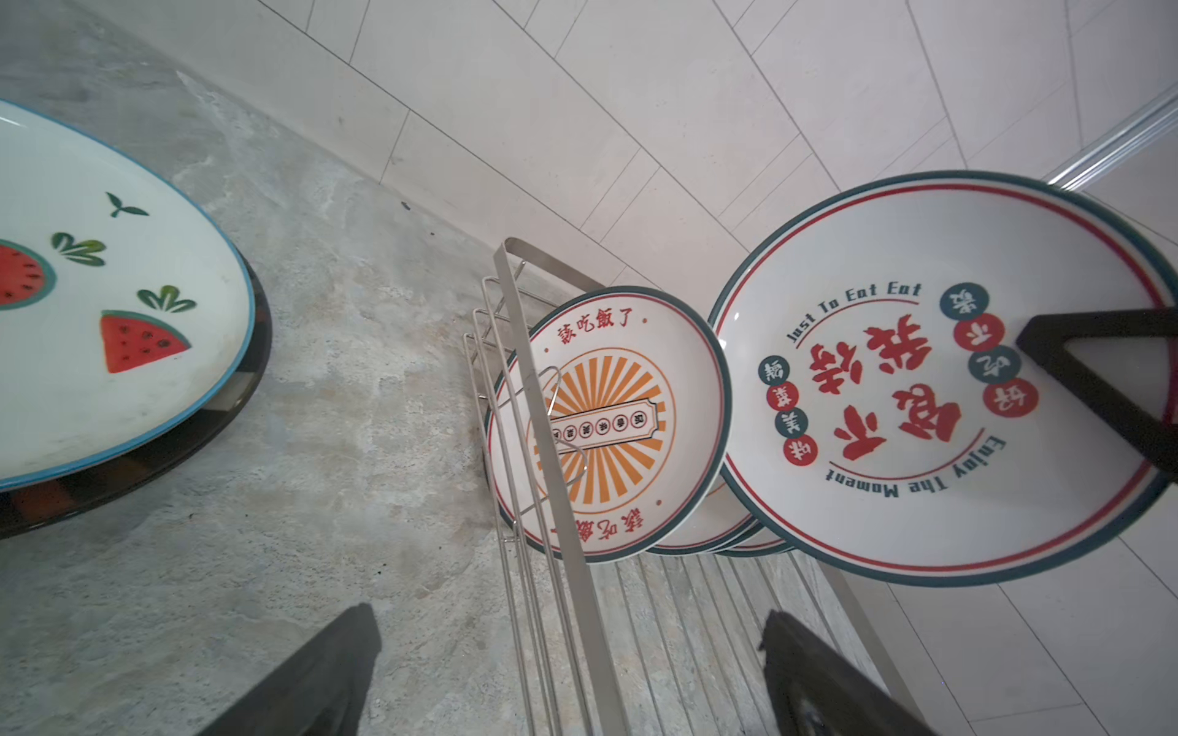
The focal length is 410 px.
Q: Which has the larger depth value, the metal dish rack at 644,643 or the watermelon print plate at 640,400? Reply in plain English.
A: In this photo, of the metal dish rack at 644,643 and the watermelon print plate at 640,400, the more distant one is the metal dish rack.
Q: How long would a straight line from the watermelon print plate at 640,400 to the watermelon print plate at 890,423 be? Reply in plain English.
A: The direct distance between the watermelon print plate at 640,400 and the watermelon print plate at 890,423 works out to 13.9 centimeters.
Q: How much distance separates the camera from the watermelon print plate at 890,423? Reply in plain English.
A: From the viewpoint of this photo, the watermelon print plate at 890,423 is 22.8 centimeters away.
